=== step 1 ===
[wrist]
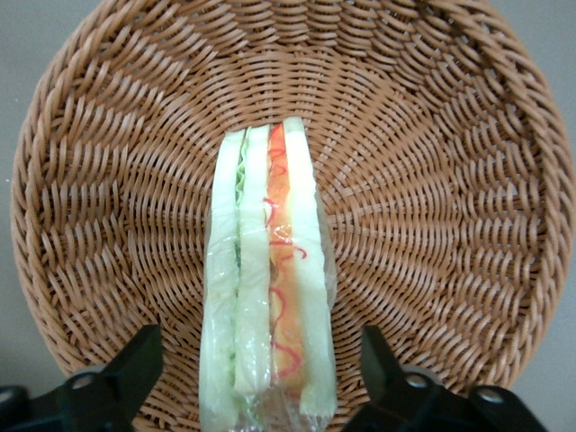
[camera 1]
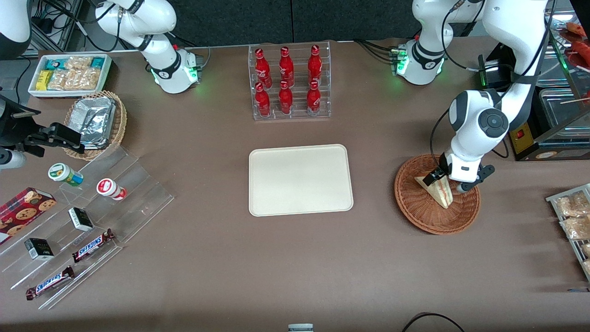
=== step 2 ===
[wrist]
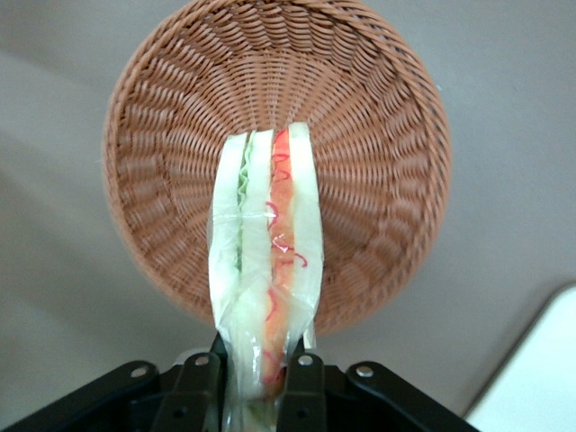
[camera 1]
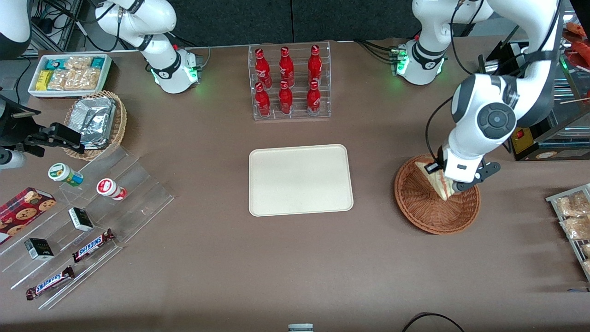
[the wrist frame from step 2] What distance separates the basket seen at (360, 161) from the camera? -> 31.0 cm.
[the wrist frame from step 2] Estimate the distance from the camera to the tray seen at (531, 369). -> 34.4 cm.
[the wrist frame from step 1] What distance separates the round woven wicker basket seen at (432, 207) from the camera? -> 21.6 cm.
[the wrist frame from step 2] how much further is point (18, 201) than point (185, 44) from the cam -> 10.0 cm.
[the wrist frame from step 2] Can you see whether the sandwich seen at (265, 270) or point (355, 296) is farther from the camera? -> Point (355, 296).
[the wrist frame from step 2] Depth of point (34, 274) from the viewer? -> 40.6 cm.
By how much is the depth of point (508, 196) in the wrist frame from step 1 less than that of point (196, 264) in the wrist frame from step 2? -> 15.5 cm.
